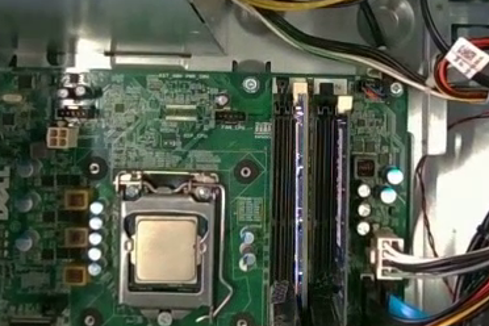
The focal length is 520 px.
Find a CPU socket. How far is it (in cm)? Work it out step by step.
Position in the image: (168, 208)
Edges: (170, 172), (170, 310)
Apparent size = 310 − 172 = 138 px
Physical size ≈ 6.7 cm
Depth = focal length × physical size ÷ apparent size = 520 × 6.7 ÷ 138 = 25.2 cm
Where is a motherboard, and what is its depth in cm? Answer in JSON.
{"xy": [124, 212], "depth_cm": 25.2}
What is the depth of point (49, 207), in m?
0.257
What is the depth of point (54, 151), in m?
0.259
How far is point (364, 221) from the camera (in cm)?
24.9
